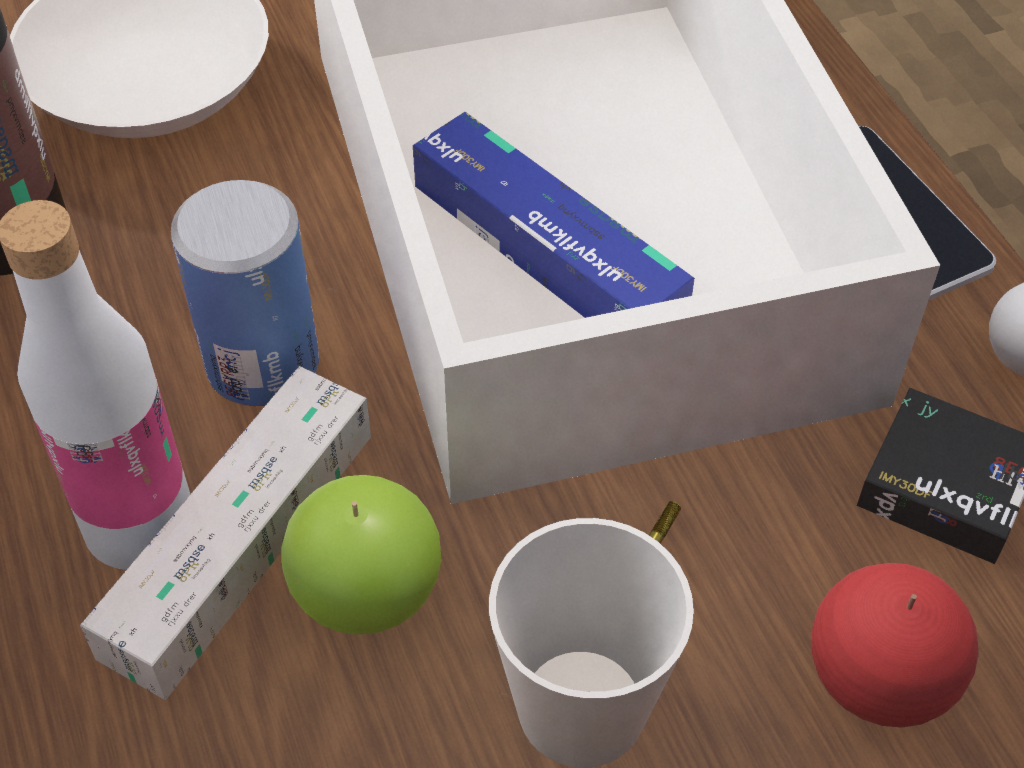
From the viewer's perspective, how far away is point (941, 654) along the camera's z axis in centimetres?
70.1

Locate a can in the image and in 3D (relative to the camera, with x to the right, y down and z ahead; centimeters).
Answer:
(246, 288), at (-13.7, -4.9, 78.5)

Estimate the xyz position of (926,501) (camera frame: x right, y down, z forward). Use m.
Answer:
(0.218, 0.062, 0.800)

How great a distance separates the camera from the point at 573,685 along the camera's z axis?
759 mm

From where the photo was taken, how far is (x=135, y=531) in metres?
0.776

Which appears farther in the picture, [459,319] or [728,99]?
[728,99]

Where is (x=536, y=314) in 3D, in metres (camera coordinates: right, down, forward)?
(0.015, -0.041, 0.908)

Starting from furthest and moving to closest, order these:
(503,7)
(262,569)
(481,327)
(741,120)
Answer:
(503,7) → (741,120) → (481,327) → (262,569)

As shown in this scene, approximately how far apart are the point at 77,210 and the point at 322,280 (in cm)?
17.0

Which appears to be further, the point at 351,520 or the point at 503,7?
the point at 503,7

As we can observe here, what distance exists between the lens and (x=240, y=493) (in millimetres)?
788

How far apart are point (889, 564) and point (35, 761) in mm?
425

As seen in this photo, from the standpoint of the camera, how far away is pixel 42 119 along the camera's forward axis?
1.014m

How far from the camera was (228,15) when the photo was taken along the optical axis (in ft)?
3.418

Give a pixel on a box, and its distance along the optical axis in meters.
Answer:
(542, 222), 0.902 meters

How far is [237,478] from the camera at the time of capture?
2.603 ft

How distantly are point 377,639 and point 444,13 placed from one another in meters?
0.461

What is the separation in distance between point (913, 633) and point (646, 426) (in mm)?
187

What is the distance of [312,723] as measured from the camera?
750 millimetres
